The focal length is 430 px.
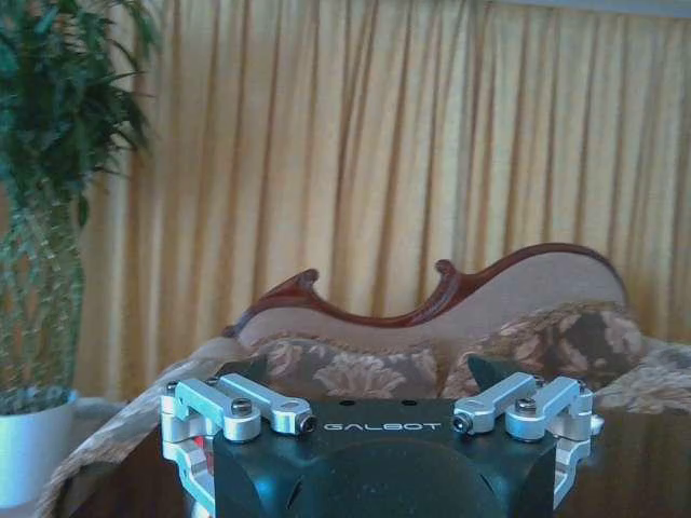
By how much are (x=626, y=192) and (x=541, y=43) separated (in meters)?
0.949

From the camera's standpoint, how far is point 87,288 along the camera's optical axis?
2.220 meters

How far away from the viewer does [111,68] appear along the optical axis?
66.01 inches

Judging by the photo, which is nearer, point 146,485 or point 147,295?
point 146,485

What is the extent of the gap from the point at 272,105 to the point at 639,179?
2.070 m

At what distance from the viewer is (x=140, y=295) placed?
7.317ft

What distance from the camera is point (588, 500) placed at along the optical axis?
0.386 metres

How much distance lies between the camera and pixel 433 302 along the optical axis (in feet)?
5.849

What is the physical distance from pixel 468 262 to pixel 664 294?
110.1 cm

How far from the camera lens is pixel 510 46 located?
7.486 ft

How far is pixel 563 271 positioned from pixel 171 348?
194.2 cm

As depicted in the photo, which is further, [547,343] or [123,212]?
[123,212]

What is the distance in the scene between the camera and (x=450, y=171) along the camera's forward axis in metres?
2.256

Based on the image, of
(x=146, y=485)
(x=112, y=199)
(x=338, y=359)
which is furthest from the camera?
(x=112, y=199)

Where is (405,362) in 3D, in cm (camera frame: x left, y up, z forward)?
(-21.1, -35.6, 155.1)

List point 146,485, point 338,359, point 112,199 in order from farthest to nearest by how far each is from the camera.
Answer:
point 112,199
point 338,359
point 146,485

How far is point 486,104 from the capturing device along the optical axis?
229.9cm

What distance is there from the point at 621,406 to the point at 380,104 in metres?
1.748

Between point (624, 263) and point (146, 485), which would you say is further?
point (624, 263)

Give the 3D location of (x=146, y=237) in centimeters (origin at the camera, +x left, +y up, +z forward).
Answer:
(105.2, 13.8, 221.9)

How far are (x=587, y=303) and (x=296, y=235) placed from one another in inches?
55.13

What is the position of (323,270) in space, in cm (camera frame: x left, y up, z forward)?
(12.7, -3.1, 225.3)

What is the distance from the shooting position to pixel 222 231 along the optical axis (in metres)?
2.252
